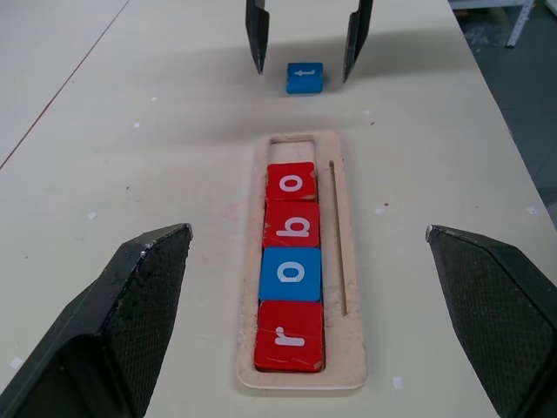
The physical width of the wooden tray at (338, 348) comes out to 57 mm.
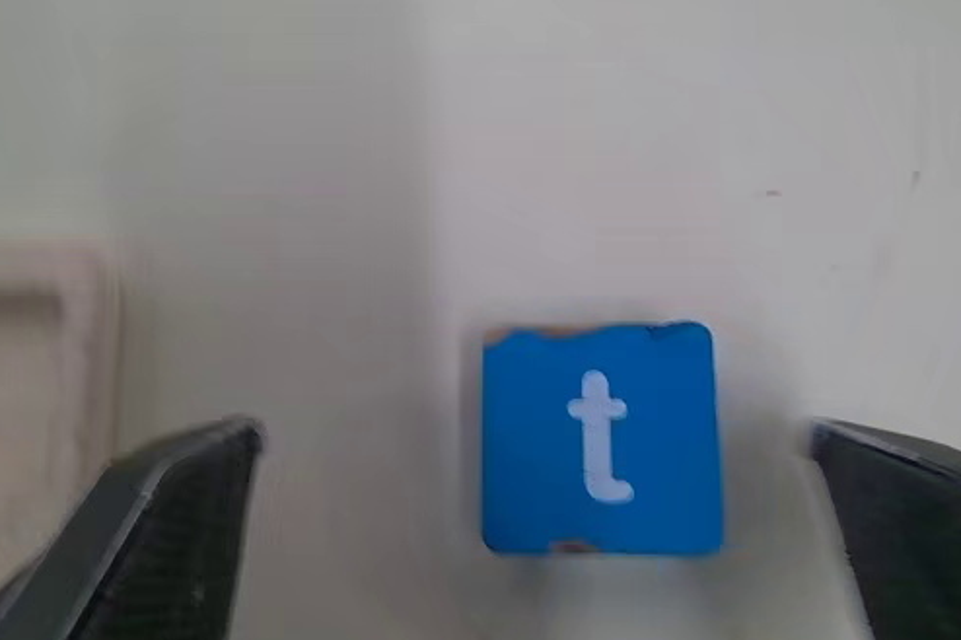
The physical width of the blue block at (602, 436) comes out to 30 mm.
